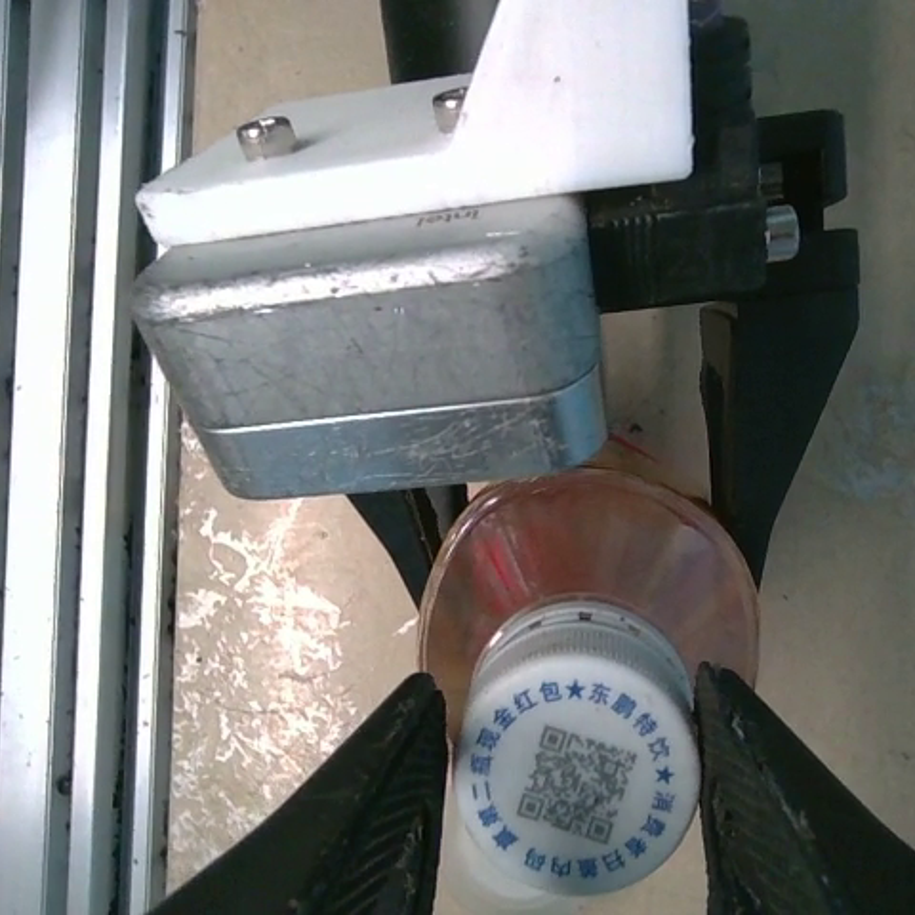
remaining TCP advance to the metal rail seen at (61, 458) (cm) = 17.6
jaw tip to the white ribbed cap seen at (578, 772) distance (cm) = 1.1
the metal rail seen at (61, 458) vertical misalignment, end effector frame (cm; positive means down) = 5.9
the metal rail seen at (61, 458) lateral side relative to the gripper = left
